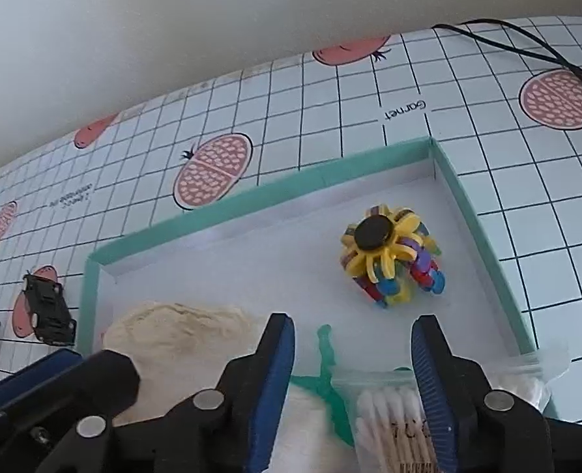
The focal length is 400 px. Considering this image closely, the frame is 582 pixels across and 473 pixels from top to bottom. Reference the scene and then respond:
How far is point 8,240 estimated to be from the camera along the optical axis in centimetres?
36.7

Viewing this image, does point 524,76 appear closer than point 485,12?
Yes

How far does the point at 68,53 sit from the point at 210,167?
0.26m

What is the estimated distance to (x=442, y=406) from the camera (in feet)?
0.25

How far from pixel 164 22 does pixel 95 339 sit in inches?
12.37

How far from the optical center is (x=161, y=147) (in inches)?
13.11

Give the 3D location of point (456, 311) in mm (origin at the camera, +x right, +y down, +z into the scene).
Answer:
(75, 35, 170)

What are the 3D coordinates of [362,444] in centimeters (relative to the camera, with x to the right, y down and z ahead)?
(2.3, 7.5, 12.9)

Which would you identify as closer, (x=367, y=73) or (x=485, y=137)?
(x=485, y=137)

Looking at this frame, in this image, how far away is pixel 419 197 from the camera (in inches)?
8.19

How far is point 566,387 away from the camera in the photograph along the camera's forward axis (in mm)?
134

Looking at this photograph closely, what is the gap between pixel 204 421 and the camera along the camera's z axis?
74 mm

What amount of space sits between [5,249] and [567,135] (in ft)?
1.70

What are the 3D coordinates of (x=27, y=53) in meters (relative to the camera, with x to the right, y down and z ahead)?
(-0.321, -0.206, 0.363)

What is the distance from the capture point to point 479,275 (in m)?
0.17

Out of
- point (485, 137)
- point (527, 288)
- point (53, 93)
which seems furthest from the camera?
point (53, 93)

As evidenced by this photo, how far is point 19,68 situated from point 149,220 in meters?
0.31

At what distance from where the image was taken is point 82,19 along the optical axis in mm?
345

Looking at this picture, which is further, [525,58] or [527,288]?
[525,58]

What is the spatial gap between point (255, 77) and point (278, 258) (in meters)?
0.19

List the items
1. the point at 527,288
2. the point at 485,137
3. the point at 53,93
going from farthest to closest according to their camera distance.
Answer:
the point at 53,93 → the point at 485,137 → the point at 527,288

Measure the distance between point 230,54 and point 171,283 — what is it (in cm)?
26.7

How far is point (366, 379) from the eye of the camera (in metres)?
0.15
